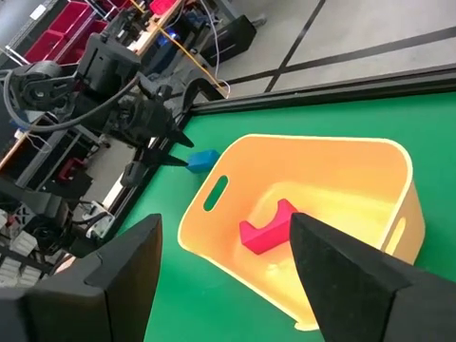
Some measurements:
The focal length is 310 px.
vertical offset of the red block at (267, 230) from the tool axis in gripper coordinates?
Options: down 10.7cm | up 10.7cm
down 10.7cm
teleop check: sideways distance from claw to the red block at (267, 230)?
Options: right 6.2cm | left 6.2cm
right 6.2cm
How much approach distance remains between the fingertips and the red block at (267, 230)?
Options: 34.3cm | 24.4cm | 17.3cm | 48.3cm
17.3cm
